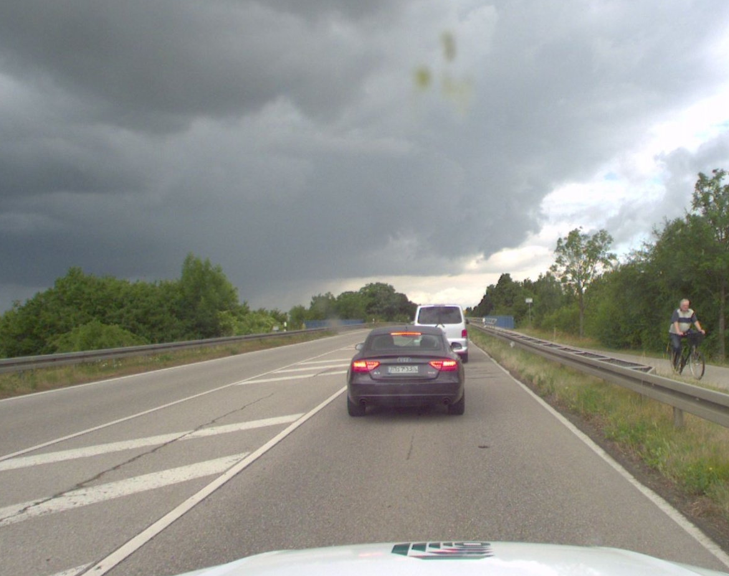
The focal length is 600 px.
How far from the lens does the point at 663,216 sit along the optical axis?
1982 centimetres

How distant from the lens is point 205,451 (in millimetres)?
7172

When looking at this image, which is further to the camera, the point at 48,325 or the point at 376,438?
the point at 48,325

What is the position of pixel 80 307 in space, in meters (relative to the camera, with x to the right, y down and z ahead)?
(-13.66, 1.00, 31.46)

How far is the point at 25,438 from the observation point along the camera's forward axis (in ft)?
28.2

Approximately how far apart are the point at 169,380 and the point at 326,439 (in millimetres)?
9616

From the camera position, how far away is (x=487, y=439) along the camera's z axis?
24.0 feet

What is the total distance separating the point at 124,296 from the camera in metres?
31.9

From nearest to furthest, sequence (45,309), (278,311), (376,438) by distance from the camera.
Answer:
(376,438)
(45,309)
(278,311)

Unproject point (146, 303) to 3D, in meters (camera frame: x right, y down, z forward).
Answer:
(-10.57, 0.81, 31.55)

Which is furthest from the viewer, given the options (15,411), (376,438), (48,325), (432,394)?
(48,325)

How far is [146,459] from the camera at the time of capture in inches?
273

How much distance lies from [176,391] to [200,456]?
22.7ft

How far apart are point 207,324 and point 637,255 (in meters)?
22.8

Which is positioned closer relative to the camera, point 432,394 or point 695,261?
point 432,394

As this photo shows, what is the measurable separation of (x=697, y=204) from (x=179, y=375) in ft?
52.8

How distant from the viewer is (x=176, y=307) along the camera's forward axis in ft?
111

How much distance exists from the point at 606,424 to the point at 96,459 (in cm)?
602

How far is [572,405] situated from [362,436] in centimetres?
338

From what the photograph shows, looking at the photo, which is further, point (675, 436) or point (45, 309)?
point (45, 309)

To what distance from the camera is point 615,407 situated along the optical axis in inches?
315

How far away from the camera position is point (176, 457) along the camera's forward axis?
22.8ft

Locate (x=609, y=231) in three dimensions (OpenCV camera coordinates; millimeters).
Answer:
(13703, -3115, 32362)
